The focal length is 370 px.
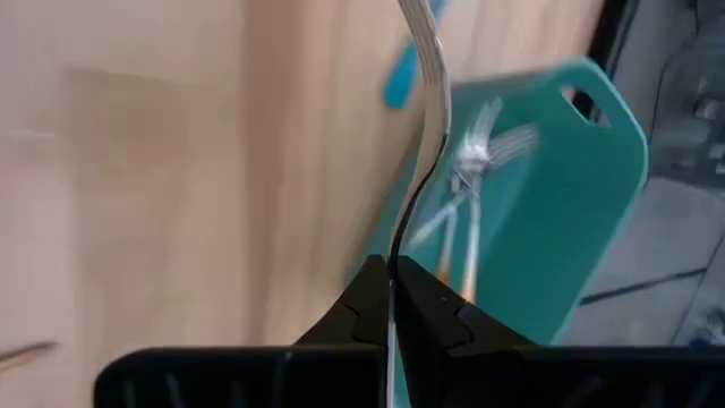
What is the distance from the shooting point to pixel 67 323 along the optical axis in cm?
16.7

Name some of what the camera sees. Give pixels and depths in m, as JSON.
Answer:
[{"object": "slim metal fork", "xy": [434, 122], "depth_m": 0.114}]

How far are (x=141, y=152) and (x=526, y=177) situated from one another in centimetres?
26.5

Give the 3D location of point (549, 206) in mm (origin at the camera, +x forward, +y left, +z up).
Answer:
(280, -146, 0)

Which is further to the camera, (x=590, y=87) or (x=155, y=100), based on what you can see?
(x=590, y=87)

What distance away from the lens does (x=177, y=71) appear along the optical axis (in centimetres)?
15.8

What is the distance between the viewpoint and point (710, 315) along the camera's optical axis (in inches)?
115.92

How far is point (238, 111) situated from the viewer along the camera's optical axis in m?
0.176

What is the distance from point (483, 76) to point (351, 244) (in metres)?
0.144

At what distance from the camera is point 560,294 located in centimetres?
25.9

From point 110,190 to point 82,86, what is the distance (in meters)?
0.044

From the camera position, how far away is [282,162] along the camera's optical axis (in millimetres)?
196

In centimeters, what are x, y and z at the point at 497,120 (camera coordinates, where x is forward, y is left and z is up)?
(25.8, -9.7, 6.0)

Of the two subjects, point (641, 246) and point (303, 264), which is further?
point (641, 246)

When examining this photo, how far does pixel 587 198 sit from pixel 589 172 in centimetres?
1.9

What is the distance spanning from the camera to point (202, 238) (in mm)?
187

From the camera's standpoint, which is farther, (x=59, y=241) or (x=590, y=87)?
(x=590, y=87)

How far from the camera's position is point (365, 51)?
200 mm
